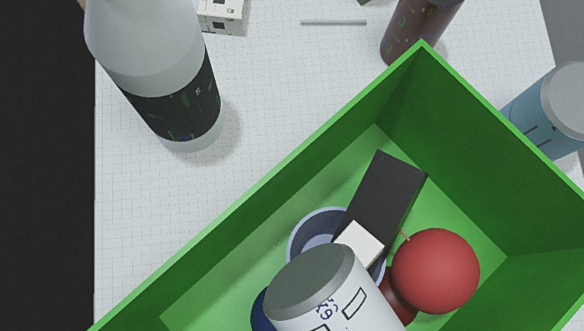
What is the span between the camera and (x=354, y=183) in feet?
1.596

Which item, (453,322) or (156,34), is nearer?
(156,34)

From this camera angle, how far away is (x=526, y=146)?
32.7 centimetres

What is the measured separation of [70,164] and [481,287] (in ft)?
3.366

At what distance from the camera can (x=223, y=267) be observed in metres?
0.460

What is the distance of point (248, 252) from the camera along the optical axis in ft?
1.525

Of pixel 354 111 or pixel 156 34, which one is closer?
pixel 156 34

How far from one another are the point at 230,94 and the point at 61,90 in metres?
0.817

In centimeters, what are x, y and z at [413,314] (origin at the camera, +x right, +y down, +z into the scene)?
(10.7, 13.0, 41.2)

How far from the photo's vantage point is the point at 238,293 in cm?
45.5

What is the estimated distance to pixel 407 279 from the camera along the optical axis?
357 mm

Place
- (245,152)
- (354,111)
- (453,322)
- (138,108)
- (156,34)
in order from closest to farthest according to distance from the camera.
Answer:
(156,34) < (354,111) < (138,108) < (453,322) < (245,152)

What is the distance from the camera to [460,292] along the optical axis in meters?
0.346

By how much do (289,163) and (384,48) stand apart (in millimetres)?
245

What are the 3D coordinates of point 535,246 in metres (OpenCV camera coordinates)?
(0.215, 0.072, 0.415)

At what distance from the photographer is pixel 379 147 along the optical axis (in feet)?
1.630

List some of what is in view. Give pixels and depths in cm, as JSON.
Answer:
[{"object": "can", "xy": [425, 7], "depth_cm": 40.6}]

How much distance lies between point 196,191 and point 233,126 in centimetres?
7.9
